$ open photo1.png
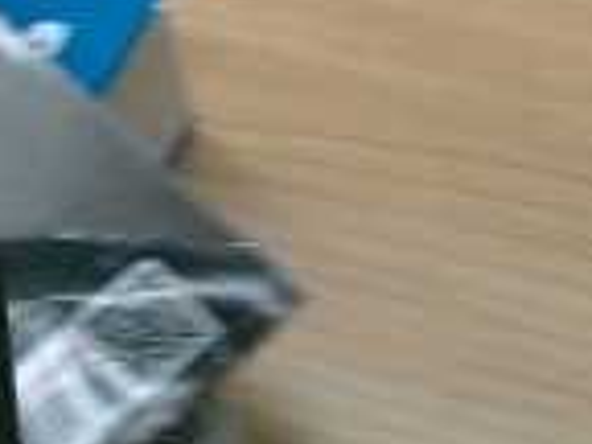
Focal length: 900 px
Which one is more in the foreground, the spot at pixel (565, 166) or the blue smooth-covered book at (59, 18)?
the blue smooth-covered book at (59, 18)
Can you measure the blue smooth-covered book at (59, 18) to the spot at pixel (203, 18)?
6.6 cm
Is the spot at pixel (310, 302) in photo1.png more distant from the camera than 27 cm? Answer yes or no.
no
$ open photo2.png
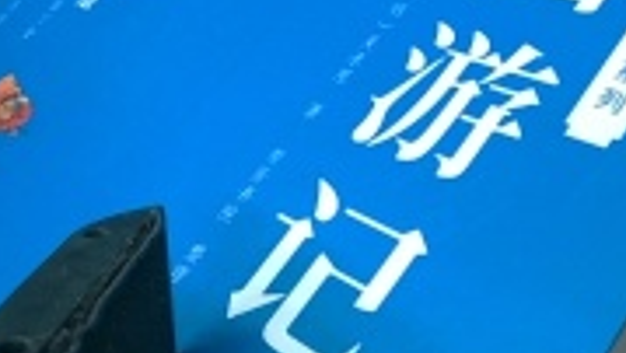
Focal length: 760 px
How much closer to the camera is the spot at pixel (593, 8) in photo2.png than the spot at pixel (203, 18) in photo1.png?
12.7 cm
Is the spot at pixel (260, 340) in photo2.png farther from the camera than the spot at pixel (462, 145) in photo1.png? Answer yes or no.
no
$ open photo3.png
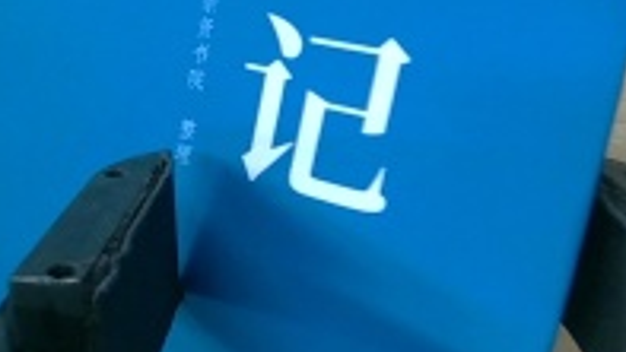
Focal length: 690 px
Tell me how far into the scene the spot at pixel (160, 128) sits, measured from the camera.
9.4 cm
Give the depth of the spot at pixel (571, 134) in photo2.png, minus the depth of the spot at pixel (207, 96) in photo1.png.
-12.5 cm
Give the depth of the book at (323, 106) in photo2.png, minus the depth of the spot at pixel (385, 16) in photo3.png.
2.5 cm
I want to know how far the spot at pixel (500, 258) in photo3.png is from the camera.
8.0 cm
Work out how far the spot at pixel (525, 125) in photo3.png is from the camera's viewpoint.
7.7 cm
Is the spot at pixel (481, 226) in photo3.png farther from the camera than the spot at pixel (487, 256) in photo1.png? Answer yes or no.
no
